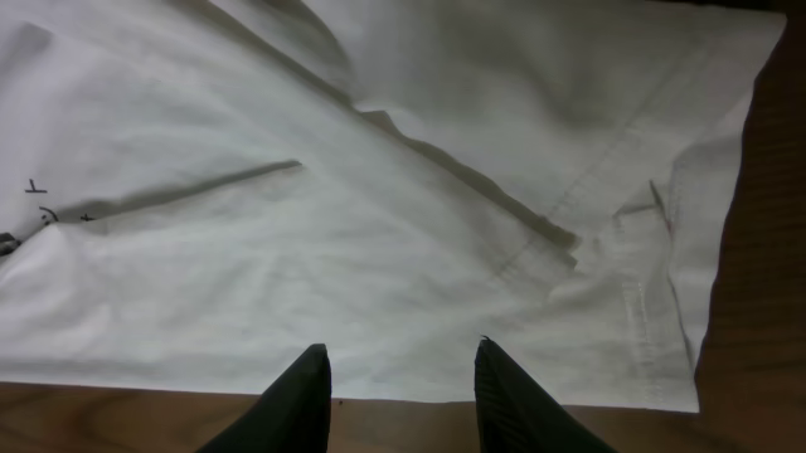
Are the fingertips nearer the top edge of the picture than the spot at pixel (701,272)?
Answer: no
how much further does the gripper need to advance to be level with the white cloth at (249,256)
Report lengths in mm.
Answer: 106
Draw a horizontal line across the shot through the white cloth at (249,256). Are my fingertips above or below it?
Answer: below
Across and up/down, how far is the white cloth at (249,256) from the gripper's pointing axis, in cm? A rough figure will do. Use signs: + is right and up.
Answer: (-7, -3)
